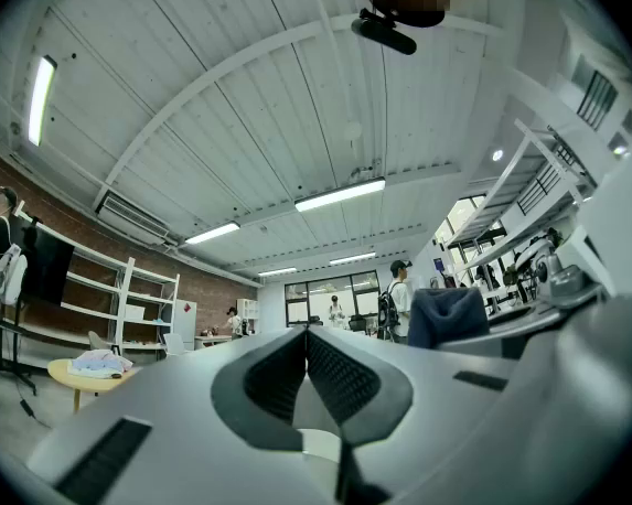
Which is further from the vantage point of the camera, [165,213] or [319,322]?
[319,322]

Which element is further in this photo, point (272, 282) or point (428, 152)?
point (272, 282)

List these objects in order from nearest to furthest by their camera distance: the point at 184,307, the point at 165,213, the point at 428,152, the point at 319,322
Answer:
the point at 428,152, the point at 165,213, the point at 184,307, the point at 319,322

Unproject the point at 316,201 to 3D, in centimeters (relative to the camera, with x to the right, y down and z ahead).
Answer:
(0.5, -66.5, 208.8)

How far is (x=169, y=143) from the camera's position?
1262 mm

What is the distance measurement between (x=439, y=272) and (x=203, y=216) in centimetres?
672.8

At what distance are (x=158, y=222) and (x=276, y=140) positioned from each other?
2653 mm

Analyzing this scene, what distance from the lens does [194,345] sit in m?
2.954

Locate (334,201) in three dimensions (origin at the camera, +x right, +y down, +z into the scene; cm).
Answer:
(25.4, -67.8, 213.6)

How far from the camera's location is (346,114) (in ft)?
4.555

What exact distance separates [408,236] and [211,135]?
4.367 metres

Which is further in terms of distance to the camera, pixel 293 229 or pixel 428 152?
pixel 293 229

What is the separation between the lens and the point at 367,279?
576.5 cm

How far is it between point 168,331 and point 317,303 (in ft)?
14.753

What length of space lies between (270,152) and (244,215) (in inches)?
53.72

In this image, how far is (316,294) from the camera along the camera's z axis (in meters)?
5.912

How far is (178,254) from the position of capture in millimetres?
3035

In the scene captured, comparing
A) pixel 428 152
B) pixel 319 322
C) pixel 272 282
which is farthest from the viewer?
pixel 272 282

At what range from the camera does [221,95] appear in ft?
3.299

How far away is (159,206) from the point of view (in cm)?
210.6

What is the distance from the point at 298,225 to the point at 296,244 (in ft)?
2.840

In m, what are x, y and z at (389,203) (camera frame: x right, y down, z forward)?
(1.380, -0.895, 2.892)

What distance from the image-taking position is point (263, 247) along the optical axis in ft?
13.185
